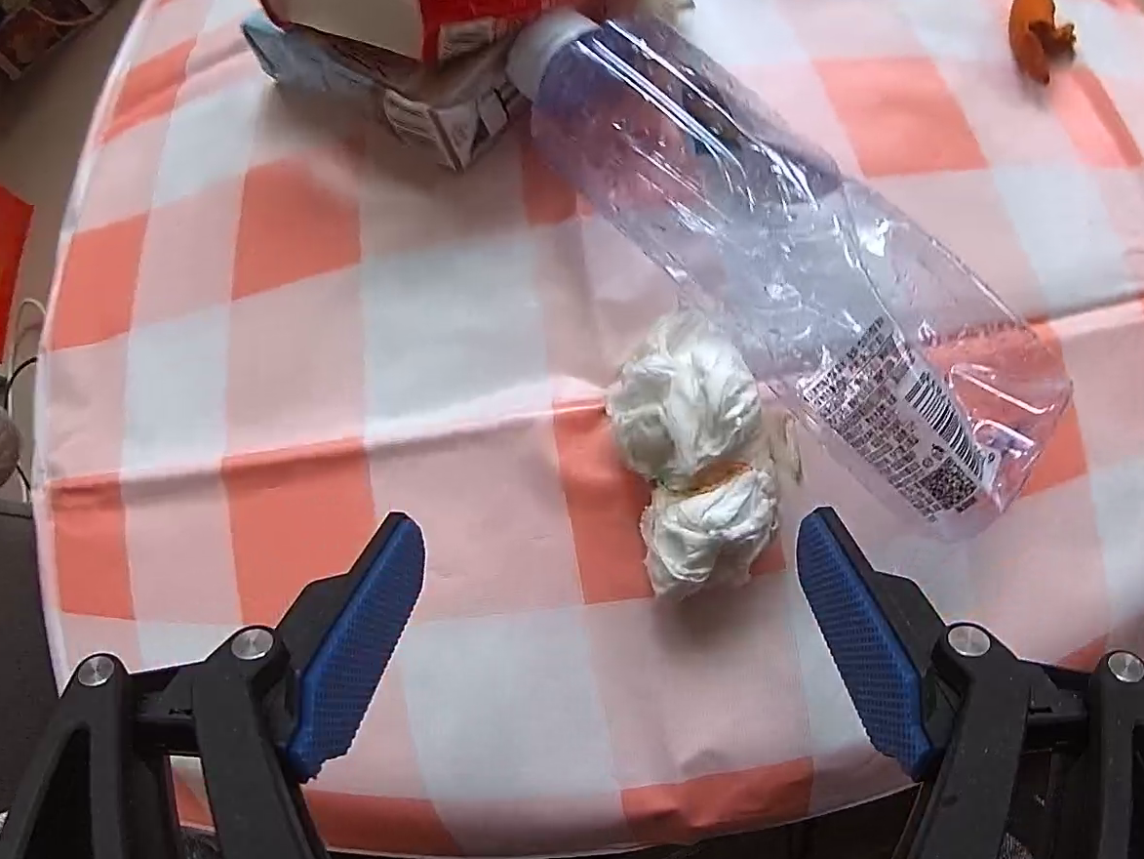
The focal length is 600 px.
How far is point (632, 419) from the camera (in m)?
0.140
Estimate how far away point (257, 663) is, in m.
0.064
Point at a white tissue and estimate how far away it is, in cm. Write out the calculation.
Position in the image: (685, 396)
Endpoints: (617, 444), (740, 356)
Apparent span = √((740 - 617)² + (444 - 356)²) = 151 px
Real span ≈ 3.5 cm
Depth = focal length × real span / apparent span = 600 × 3.5 / 151 = 13.9 cm
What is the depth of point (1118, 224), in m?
0.172
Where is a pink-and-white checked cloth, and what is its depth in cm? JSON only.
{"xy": [306, 331], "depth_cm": 17.6}
